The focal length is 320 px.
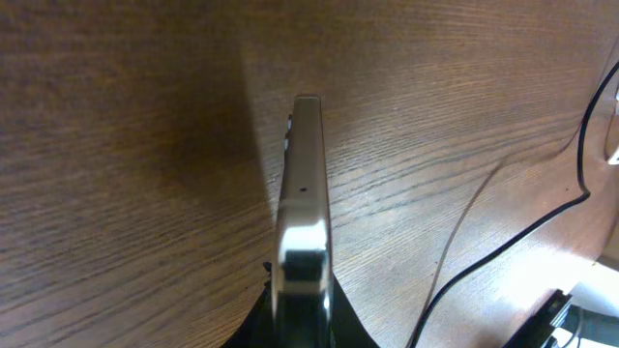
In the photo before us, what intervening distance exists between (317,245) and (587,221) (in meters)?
0.658

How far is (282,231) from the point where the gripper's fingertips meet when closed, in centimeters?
3.3

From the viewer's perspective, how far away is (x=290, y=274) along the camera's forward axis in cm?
6.7

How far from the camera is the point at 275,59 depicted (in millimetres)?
114

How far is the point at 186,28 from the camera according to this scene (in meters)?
0.094

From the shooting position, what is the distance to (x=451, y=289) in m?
0.267

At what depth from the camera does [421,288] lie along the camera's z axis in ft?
0.765

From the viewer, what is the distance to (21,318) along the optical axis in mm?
90

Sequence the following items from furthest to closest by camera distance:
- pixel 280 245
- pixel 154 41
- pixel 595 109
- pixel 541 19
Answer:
pixel 595 109
pixel 541 19
pixel 154 41
pixel 280 245

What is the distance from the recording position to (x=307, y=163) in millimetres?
85

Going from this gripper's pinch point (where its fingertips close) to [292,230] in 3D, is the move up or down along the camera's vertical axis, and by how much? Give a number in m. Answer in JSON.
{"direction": "up", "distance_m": 0.021}

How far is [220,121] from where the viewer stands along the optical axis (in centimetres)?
10.8

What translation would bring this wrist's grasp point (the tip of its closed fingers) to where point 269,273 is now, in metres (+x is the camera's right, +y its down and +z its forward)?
(-0.017, 0.010, 0.046)

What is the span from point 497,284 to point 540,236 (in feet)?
0.329

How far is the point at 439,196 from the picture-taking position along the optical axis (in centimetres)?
20.9

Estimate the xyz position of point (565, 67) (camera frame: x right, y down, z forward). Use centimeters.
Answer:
(22.6, -9.5, 27.5)

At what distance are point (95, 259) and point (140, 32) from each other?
2.76 inches

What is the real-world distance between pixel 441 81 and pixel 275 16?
0.108 m

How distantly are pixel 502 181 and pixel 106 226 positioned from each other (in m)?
0.281

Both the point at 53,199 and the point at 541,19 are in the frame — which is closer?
the point at 53,199

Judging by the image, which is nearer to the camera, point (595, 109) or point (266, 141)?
point (266, 141)

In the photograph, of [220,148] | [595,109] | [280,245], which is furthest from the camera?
[595,109]

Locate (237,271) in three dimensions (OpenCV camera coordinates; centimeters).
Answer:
(-3.0, 4.0, 13.0)

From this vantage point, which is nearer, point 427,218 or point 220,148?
point 220,148

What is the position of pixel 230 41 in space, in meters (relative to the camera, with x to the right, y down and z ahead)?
(-0.026, -0.044, 0.102)

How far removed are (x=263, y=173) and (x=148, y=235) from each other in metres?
0.046

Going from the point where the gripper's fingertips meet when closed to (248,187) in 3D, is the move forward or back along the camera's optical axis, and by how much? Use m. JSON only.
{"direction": "forward", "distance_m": 0.027}
